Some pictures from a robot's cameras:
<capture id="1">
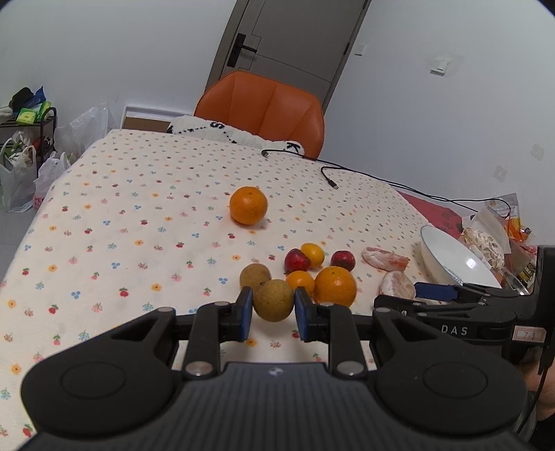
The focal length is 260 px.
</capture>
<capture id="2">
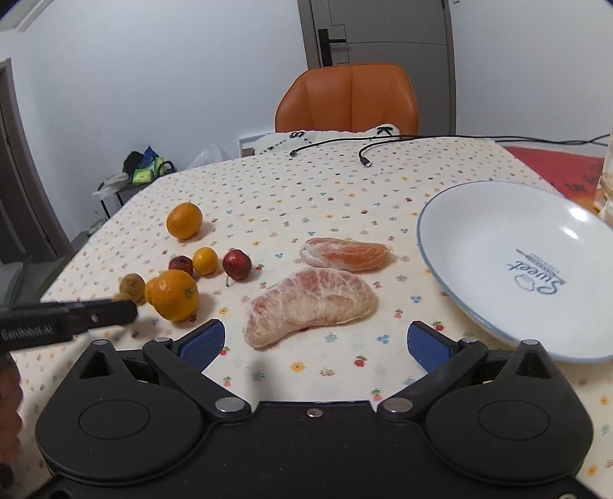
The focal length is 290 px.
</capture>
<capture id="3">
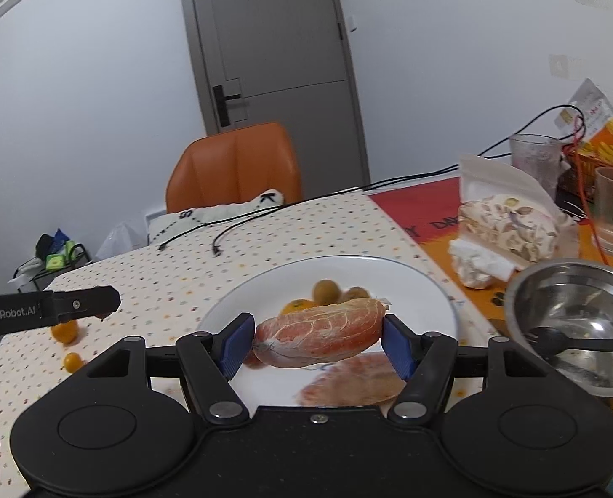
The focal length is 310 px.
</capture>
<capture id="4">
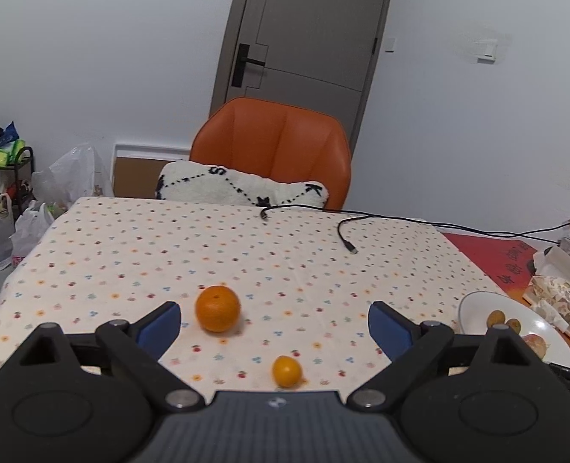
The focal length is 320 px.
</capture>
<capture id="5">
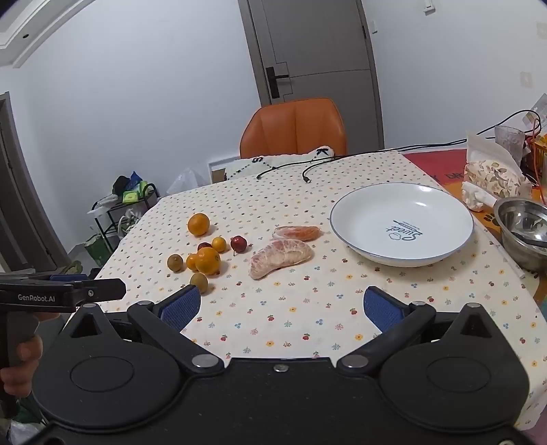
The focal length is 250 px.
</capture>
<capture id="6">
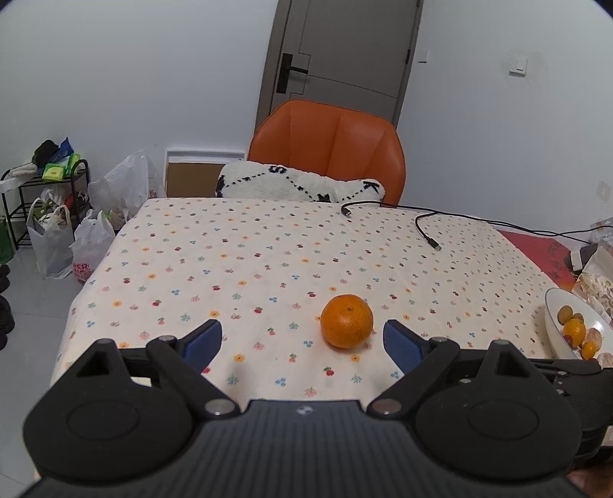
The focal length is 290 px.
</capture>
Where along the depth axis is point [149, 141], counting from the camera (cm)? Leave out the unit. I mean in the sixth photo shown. 134.2
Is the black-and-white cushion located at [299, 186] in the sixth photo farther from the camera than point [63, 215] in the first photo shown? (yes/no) yes
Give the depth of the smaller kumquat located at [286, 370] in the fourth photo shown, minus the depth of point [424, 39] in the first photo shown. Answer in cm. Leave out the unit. -71.9
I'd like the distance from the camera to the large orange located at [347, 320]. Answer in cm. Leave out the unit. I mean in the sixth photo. 20.5
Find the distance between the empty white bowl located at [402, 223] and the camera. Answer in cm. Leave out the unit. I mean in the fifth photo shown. 36.4
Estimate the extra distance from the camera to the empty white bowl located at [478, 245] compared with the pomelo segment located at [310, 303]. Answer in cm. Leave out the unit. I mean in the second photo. 2.9
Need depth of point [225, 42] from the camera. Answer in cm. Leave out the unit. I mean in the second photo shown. 130.3
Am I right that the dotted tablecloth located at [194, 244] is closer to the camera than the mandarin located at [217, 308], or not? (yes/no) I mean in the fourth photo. no
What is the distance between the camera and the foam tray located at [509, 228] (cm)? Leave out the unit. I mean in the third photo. 28.8
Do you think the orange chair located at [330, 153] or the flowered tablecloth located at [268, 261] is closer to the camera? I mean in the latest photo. flowered tablecloth
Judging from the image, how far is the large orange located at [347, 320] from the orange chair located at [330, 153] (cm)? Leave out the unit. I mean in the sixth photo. 77.3
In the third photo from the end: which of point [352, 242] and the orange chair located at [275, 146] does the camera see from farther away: orange chair located at [275, 146]
